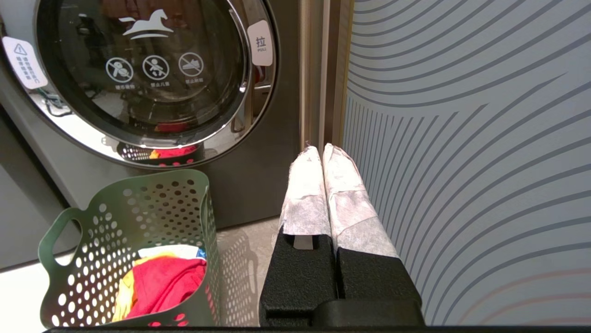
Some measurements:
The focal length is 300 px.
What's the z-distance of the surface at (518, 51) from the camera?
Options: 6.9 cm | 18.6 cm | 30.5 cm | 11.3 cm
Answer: 18.6 cm
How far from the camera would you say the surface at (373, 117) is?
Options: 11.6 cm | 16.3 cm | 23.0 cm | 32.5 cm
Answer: 32.5 cm
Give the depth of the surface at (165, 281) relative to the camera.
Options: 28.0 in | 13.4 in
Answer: 28.0 in
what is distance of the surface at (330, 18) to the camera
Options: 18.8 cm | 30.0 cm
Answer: 30.0 cm
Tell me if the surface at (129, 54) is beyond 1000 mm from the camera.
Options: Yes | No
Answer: No
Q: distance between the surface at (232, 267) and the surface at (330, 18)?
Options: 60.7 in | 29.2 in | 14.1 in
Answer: 29.2 in
